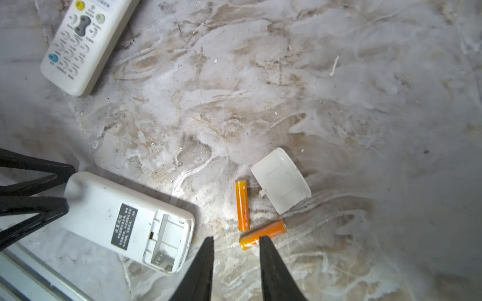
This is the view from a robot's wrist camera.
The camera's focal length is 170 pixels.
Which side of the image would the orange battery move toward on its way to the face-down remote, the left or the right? Left.
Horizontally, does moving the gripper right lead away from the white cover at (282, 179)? No.
